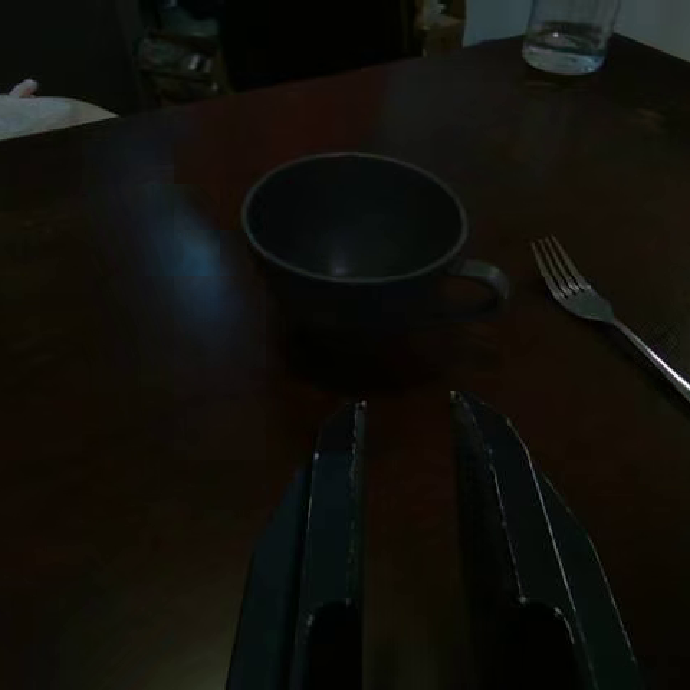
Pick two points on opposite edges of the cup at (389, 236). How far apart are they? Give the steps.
Physical size ~ 8.5 cm
Opposite edges: (258, 256), (465, 226)
Size in the image = sqrt((465 - 258)**2 + (256 - 226)**2) = 209 px
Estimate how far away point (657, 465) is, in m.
0.232
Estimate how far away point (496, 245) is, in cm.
33.7
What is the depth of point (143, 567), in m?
0.202
